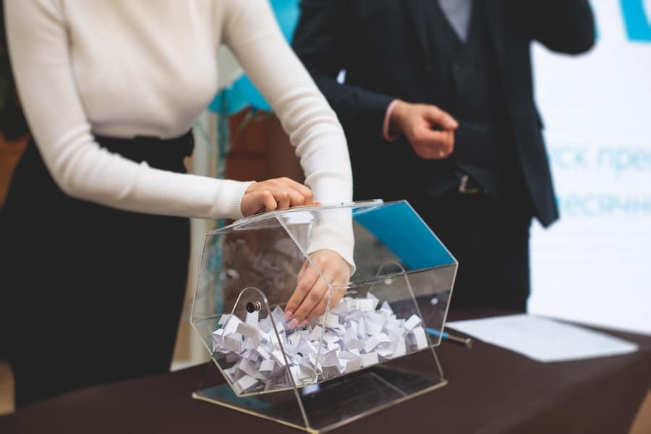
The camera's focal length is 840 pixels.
proximity winner the pile of paper slips @ [314, 344] vs the pen on table @ [451, 338] = pile of paper slips
proximity winner the spot at [518, 21] vs the shirt cuff @ [387, 123] = shirt cuff @ [387, 123]
range to the spot at [442, 20] (m) = 1.52
the spot at [134, 294] depth estimate (m) = 1.31
estimated depth of the spot at [232, 293] (m) = 1.10
direct distance the shirt cuff @ [387, 123]–the pen on table @ [451, 338] (m) = 0.38
dist the spot at [518, 21] to the pile of paper slips @ [314, 344] (m) = 0.91
